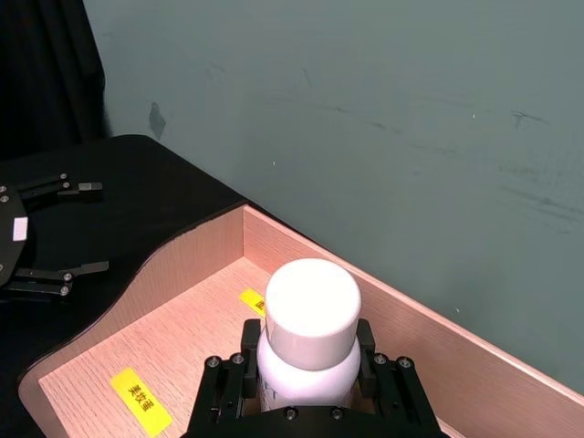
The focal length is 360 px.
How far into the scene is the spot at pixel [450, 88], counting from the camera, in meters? Roughly 0.302 meters.
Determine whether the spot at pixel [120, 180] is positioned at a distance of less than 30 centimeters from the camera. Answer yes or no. No.
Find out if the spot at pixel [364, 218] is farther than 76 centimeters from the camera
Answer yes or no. No.
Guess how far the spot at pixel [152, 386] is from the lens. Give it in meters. Roughly 0.221 meters.
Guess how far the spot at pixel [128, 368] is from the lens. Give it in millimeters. Roughly 230 millimeters.
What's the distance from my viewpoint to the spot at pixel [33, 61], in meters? Roughly 0.746 meters.
